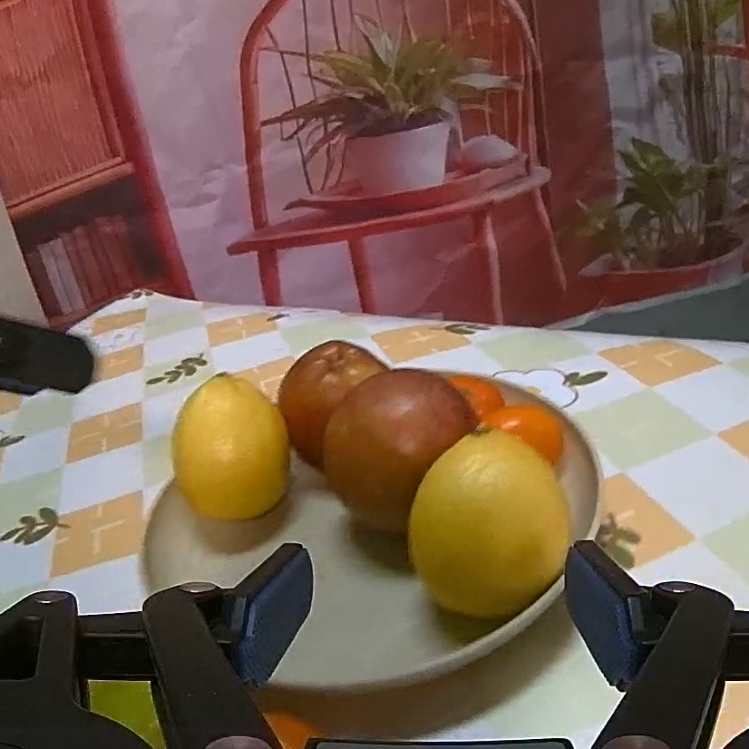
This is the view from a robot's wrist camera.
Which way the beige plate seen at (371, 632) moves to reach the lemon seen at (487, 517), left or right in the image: right.
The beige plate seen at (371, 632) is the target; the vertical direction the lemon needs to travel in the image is down.
